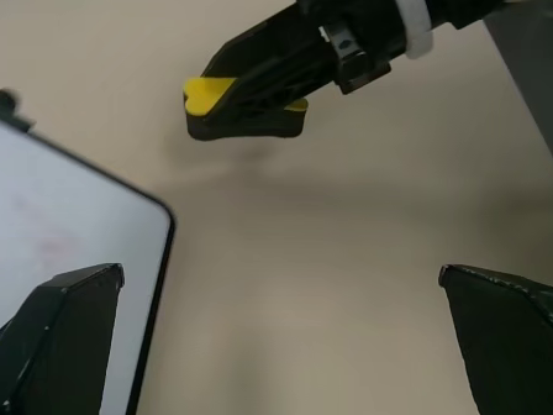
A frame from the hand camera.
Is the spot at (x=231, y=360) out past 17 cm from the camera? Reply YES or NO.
YES

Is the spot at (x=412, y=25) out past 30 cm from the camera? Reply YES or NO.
NO

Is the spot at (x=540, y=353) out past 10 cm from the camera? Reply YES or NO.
NO

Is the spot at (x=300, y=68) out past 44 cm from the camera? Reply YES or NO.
NO

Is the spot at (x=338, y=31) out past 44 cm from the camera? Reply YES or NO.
NO

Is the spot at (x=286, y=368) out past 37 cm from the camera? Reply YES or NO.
NO

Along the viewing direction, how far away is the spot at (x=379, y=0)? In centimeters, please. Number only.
21.9

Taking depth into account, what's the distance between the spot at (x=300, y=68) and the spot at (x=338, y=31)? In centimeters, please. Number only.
2.3

